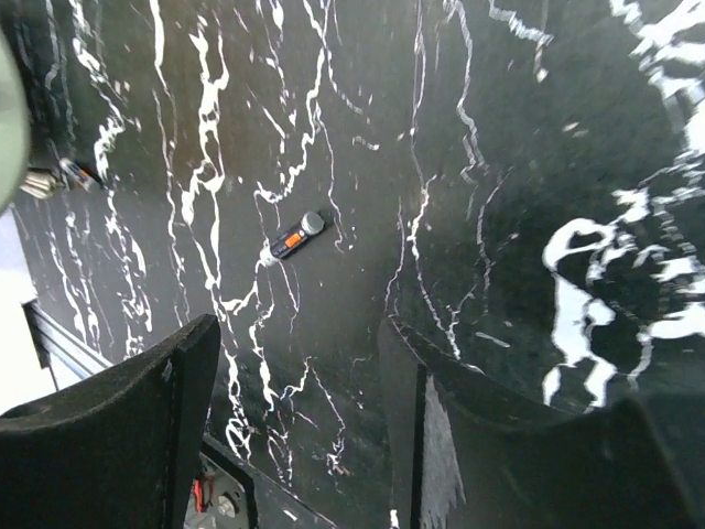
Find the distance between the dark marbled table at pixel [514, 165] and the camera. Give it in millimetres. about 160 mm
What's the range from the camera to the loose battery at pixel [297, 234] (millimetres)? about 219 mm
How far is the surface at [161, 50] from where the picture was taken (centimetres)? about 25.6 cm
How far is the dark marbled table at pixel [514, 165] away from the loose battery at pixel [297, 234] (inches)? about 3.9 in
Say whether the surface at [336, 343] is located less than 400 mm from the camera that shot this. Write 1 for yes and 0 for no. 1
